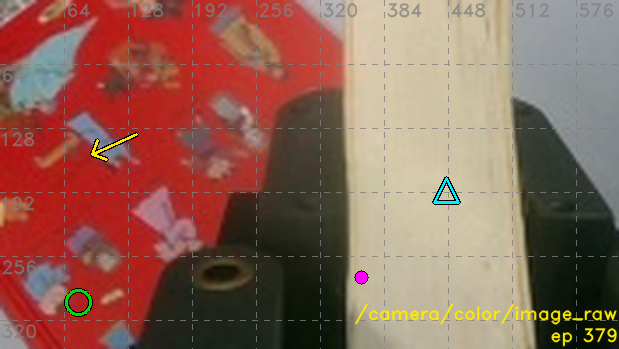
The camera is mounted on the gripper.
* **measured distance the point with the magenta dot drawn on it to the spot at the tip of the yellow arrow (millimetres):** 264
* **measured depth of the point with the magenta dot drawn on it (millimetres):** 80
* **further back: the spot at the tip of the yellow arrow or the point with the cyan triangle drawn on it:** spot at the tip of the yellow arrow
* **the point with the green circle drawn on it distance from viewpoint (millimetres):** 305
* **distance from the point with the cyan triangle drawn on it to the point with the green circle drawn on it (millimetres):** 250
